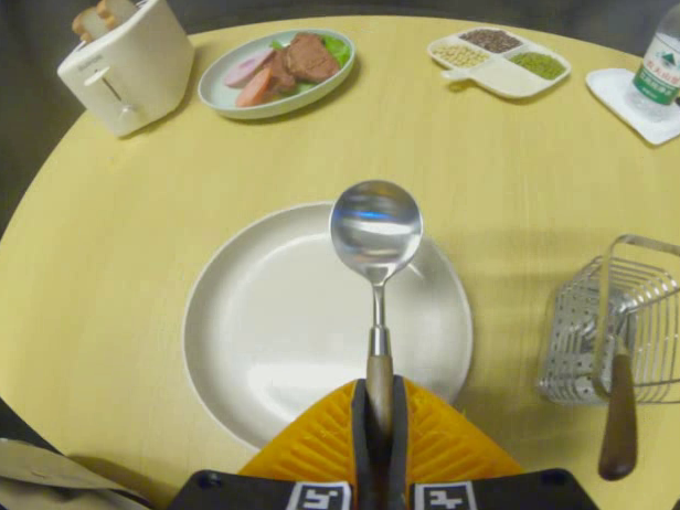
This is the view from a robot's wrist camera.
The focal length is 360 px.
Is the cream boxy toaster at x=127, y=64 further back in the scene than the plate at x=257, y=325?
yes
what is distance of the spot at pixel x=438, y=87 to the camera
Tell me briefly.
It's 14.6 inches away.
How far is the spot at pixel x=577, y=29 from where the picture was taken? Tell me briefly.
About 16.2 inches from the camera.
